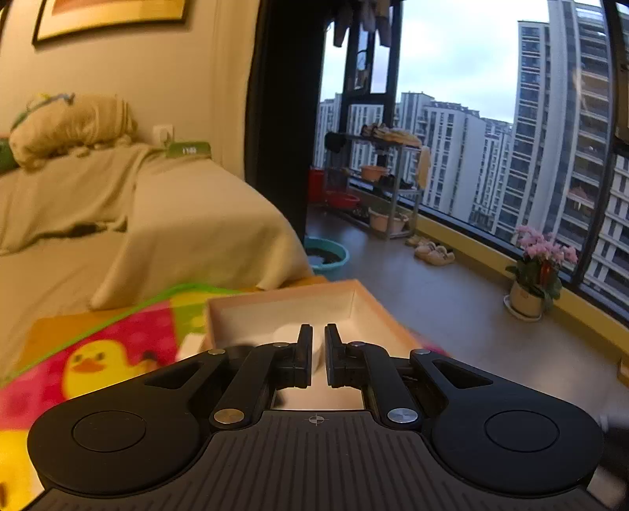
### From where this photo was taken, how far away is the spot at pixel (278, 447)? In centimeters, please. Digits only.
5.1

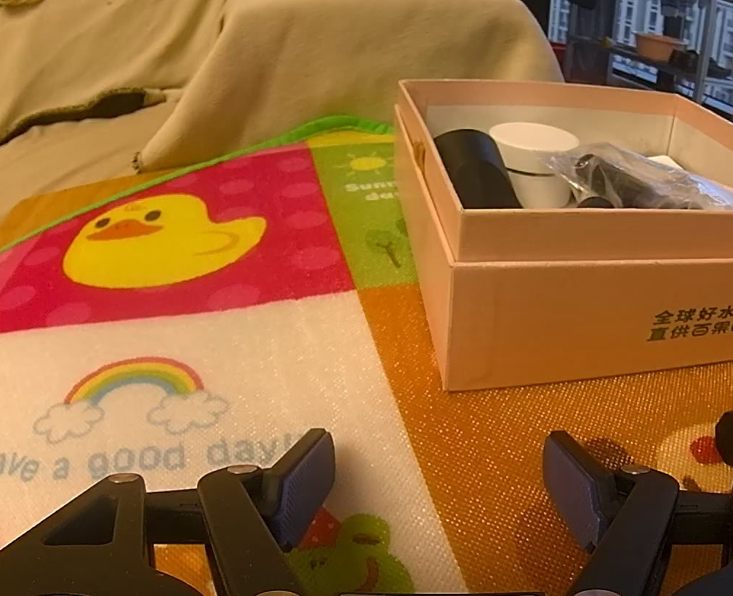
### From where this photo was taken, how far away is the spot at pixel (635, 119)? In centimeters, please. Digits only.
31.7

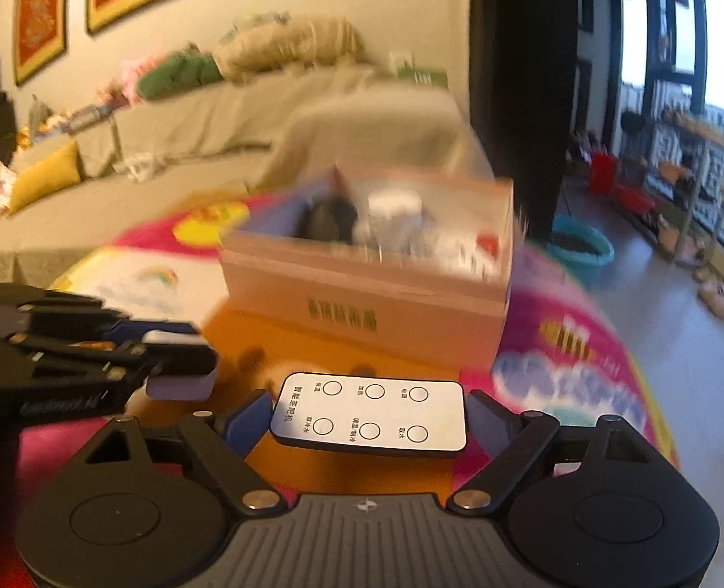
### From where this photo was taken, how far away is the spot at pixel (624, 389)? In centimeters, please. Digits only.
21.2

